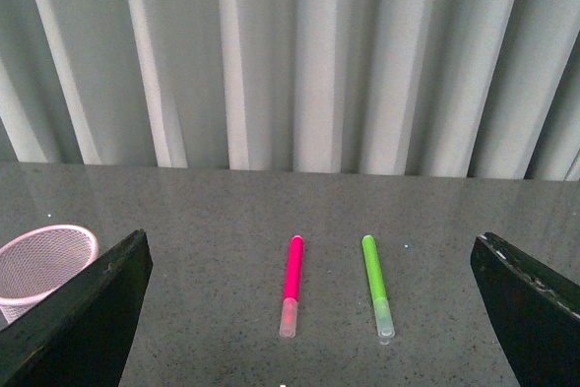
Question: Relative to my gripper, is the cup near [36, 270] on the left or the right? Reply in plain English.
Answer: To line up with the cup near [36, 270], the gripper must shift left.

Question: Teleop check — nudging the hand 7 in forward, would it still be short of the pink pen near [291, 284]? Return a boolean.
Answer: True

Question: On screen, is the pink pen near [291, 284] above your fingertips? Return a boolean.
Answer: False.

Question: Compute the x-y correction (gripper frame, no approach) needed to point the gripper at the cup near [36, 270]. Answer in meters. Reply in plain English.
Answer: To center the cup near [36, 270] on the tool axis, the gripper moves 0.226 m to the left and 0.202 m down.

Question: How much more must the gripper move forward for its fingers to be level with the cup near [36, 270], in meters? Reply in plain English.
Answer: Depth-wise, along the approach, the cup near [36, 270] lies in front of the fingers by 0.181 m.

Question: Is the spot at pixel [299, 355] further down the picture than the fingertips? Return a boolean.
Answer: True.

